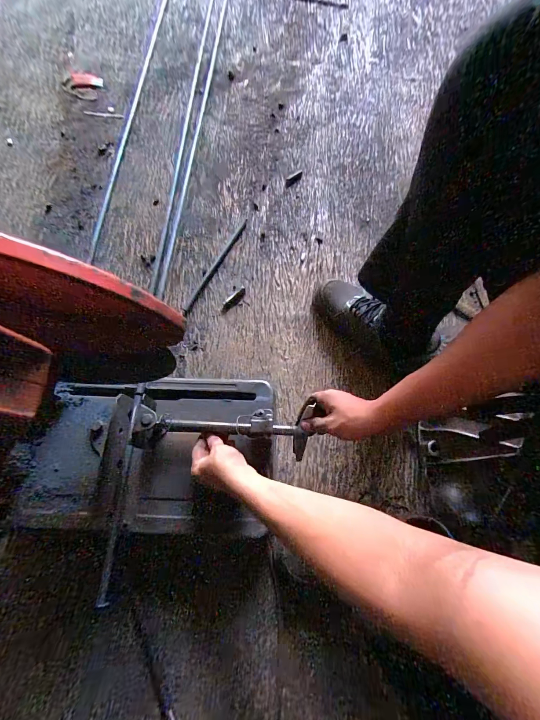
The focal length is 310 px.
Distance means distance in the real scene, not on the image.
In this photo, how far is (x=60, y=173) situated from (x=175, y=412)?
0.743 meters

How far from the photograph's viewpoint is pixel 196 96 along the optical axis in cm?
94.6

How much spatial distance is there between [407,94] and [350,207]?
492mm

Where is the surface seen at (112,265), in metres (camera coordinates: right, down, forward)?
(-0.359, -0.215, 0.705)

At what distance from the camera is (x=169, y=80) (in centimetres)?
94.8

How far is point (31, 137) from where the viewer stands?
850mm

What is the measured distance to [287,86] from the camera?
3.074 ft

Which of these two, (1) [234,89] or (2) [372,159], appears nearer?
(2) [372,159]

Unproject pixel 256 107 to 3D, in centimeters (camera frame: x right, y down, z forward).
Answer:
(-4.0, -73.3, 89.7)

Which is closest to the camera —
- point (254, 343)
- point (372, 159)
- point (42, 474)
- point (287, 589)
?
point (287, 589)

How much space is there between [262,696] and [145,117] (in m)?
1.225

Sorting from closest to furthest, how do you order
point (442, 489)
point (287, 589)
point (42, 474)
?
1. point (287, 589)
2. point (42, 474)
3. point (442, 489)

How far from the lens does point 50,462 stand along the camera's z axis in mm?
489

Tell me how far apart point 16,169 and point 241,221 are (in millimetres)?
621

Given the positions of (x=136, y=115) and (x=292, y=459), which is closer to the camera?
(x=292, y=459)

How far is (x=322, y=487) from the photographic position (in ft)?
1.889

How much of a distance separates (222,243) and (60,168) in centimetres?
49.7

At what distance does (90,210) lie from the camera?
0.766 metres

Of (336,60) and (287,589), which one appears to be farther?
(336,60)

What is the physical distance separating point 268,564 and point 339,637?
120 millimetres

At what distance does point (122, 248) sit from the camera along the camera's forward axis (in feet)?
2.403

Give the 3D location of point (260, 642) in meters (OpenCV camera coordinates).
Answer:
(-0.011, 0.334, 0.365)

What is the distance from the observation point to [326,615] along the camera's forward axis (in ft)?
1.244
